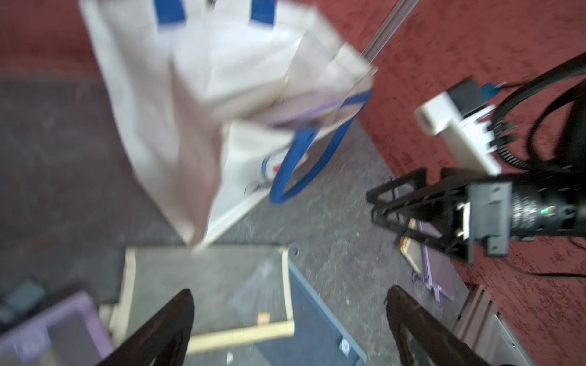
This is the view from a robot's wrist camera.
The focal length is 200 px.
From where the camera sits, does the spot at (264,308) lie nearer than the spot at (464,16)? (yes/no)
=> Yes.
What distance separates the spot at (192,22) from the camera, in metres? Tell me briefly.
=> 0.246 m or so.
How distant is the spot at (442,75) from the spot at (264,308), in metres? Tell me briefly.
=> My estimate is 0.689 m.
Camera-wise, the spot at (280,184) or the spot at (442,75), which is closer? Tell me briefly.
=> The spot at (280,184) is nearer the lens.
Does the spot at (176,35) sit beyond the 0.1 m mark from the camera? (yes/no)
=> Yes.
